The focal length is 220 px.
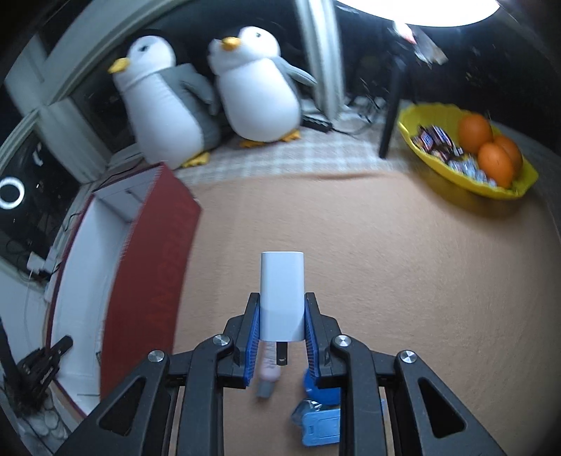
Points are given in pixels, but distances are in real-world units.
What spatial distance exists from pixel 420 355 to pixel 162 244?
0.301m

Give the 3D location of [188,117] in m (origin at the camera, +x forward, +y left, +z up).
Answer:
(0.300, 0.158, 0.215)

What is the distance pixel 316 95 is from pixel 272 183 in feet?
0.699

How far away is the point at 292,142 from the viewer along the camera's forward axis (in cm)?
34.2

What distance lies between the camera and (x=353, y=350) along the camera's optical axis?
0.071m

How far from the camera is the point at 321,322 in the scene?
0.093 m

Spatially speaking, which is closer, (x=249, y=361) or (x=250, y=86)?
(x=249, y=361)

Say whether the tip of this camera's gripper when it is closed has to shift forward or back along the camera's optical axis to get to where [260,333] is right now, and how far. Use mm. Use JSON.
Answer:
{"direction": "back", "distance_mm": 24}

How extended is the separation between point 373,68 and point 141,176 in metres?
0.387

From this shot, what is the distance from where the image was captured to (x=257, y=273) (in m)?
0.242

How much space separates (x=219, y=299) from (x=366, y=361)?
0.201m

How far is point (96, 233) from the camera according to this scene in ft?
0.887

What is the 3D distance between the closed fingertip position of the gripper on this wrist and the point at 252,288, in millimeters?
112

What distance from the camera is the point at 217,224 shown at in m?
0.288

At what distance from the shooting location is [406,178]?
0.857ft

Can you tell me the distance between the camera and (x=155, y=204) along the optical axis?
8.14 inches

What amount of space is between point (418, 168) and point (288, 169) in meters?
0.202

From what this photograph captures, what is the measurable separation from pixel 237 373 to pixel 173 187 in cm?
23.6

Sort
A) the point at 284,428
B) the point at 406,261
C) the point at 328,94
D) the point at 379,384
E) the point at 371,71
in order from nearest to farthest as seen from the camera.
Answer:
the point at 379,384 → the point at 284,428 → the point at 406,261 → the point at 371,71 → the point at 328,94

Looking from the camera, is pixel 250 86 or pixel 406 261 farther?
pixel 250 86

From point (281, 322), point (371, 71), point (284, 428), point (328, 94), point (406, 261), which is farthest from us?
point (328, 94)

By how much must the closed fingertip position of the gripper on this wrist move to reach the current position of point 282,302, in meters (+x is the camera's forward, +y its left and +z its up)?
(-0.021, 0.001, 0.006)

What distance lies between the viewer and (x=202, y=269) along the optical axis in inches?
10.23

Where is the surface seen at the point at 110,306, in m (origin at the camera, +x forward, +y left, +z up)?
(0.141, 0.151, -0.055)

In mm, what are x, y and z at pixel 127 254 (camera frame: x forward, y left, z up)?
(167, 146, -10)

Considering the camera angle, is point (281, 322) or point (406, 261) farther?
point (406, 261)

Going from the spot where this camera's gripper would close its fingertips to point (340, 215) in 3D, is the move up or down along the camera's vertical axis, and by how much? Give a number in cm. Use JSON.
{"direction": "up", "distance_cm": 7.0}
